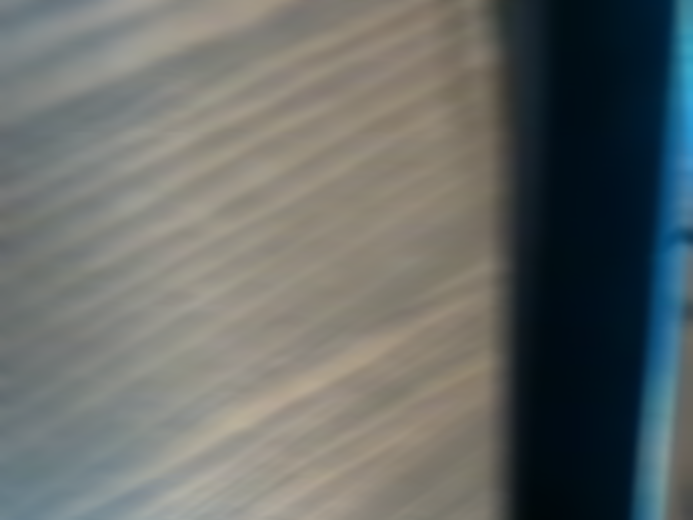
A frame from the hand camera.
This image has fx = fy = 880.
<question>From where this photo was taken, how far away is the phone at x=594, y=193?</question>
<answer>Approx. 5 centimeters</answer>
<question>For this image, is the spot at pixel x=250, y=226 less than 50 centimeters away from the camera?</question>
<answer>Yes</answer>
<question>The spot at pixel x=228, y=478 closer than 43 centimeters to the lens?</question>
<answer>Yes</answer>
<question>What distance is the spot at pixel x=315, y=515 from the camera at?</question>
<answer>Approx. 28 centimeters</answer>
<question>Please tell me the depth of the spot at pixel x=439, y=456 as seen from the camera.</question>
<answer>Approx. 31 centimeters</answer>
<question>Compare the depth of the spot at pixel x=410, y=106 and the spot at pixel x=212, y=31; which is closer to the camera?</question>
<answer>The spot at pixel x=212, y=31</answer>
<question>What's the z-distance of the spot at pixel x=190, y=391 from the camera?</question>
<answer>Approx. 25 centimeters</answer>
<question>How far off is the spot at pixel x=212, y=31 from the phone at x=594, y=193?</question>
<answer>Approx. 20 centimeters</answer>
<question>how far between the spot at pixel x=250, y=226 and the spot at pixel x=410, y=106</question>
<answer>Approx. 7 centimeters</answer>
